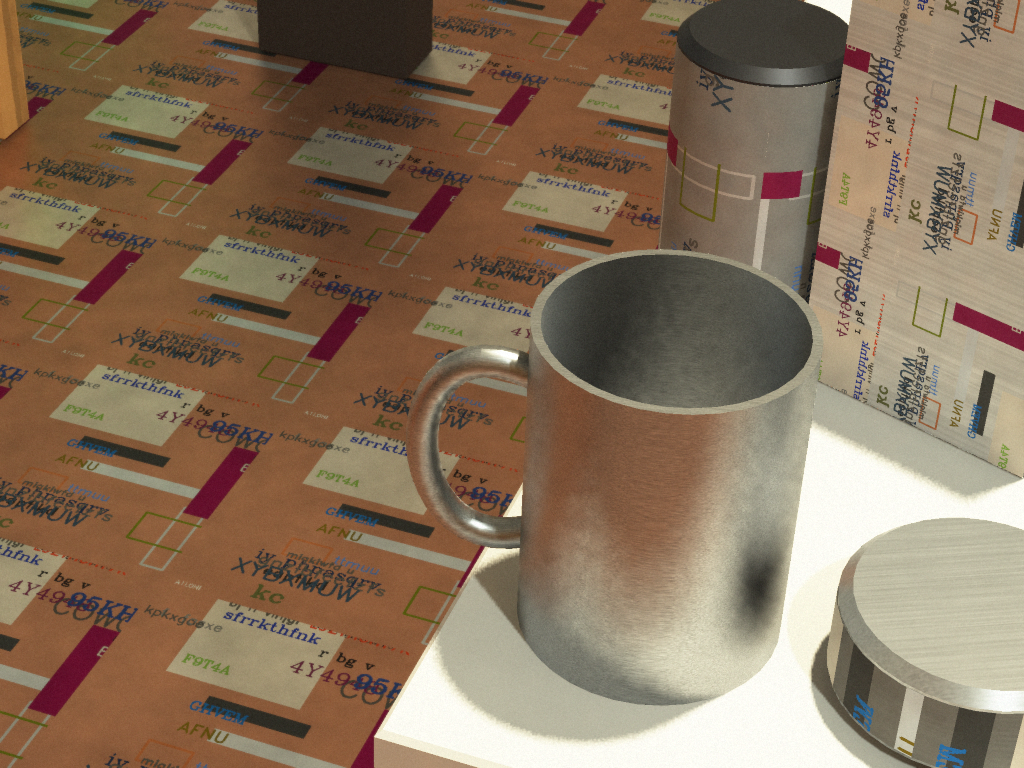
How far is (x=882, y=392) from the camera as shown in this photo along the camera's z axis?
2.407ft

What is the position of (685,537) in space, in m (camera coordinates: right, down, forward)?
(0.049, 0.044, 0.574)

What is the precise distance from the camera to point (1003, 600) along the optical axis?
1.982 feet

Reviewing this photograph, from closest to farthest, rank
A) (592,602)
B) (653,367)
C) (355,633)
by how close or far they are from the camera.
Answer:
(592,602) → (653,367) → (355,633)

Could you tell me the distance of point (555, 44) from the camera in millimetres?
2797

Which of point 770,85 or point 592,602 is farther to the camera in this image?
point 770,85

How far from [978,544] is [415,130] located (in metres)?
2.014

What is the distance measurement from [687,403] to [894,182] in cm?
11.4

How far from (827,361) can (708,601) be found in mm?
180

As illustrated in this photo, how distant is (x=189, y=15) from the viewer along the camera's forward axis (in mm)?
2832

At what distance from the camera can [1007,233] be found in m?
0.668

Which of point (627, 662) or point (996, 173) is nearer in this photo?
point (627, 662)

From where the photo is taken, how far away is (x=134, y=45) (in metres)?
2.752

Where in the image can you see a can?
(752, 134)

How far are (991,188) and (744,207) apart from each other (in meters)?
0.093

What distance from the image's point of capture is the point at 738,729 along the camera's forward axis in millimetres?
606

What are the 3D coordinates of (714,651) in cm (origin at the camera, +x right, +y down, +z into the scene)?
(6.0, 8.0, 60.4)

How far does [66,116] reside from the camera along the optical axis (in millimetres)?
2585
